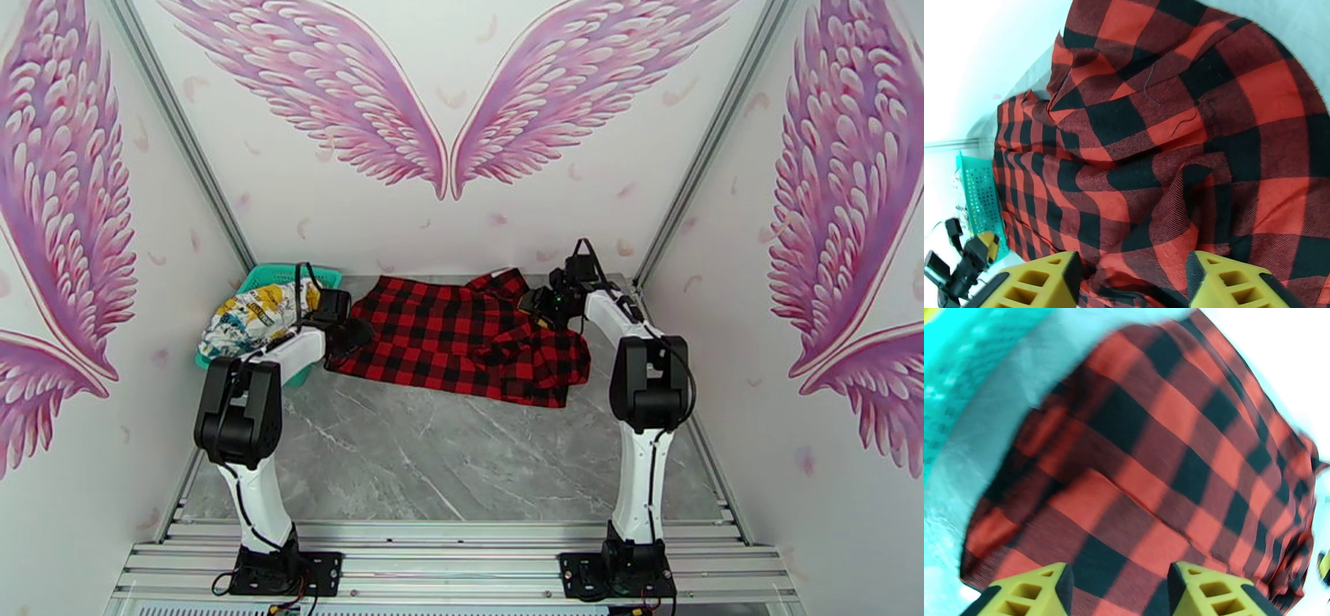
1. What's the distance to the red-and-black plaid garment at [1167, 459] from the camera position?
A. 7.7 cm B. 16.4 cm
B
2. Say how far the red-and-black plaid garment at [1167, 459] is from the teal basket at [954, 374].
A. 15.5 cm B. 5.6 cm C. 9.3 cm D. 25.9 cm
A
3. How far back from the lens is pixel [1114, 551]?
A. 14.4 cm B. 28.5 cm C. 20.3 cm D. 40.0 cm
A
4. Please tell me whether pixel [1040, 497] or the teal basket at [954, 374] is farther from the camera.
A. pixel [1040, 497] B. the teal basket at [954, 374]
A
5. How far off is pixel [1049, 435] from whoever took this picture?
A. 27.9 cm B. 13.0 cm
B
